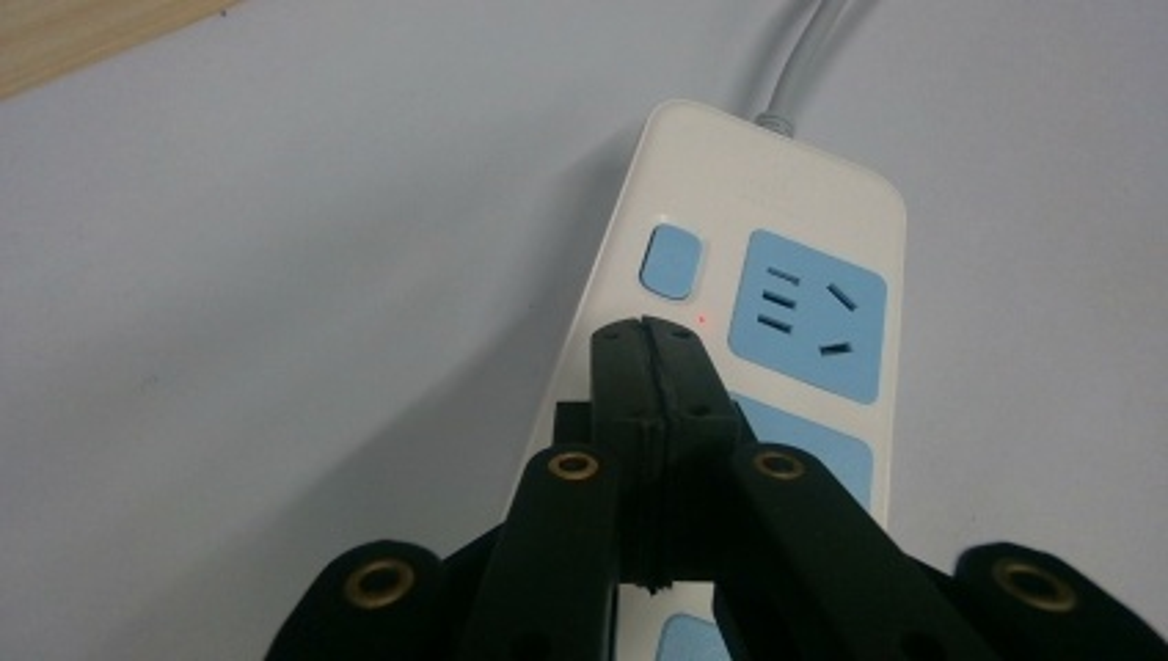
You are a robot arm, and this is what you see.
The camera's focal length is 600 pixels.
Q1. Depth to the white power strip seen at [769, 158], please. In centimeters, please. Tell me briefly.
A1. Maybe 14.8 centimetres.

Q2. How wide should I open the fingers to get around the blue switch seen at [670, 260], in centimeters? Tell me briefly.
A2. Looks like 1.1 centimetres.

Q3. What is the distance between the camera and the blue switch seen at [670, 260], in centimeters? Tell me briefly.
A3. Depth: 13.0 centimetres.

